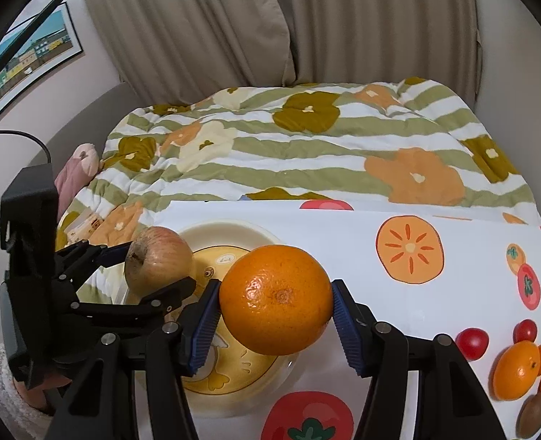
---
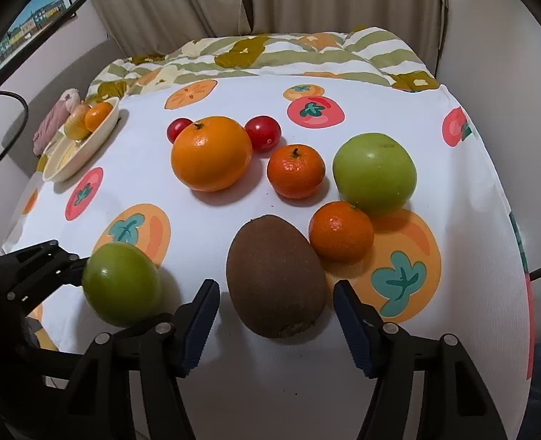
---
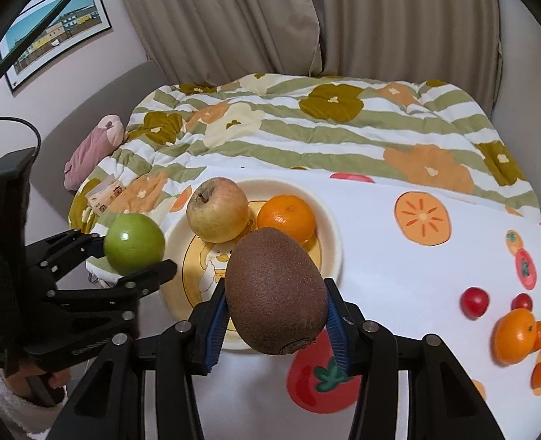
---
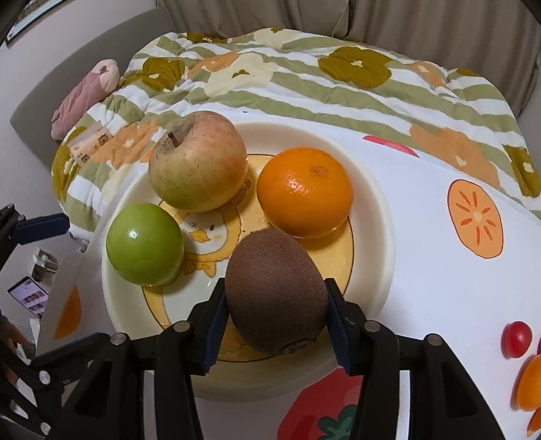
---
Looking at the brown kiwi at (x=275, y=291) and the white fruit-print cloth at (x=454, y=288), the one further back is the white fruit-print cloth.
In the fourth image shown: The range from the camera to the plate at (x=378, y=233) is 11.6 cm.
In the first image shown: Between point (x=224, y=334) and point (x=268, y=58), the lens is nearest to point (x=224, y=334).
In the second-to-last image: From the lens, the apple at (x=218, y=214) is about 21.3 cm away.
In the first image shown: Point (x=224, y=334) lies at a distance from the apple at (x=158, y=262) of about 8.9 cm.
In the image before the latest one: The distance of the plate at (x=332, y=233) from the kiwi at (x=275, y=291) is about 12.9 cm.
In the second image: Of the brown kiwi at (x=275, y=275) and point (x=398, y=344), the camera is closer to point (x=398, y=344).
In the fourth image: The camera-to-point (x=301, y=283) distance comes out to 9.6 cm.
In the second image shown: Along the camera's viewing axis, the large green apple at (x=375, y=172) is 10.7 cm out.
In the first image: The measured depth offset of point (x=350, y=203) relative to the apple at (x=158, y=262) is 10.5 cm.
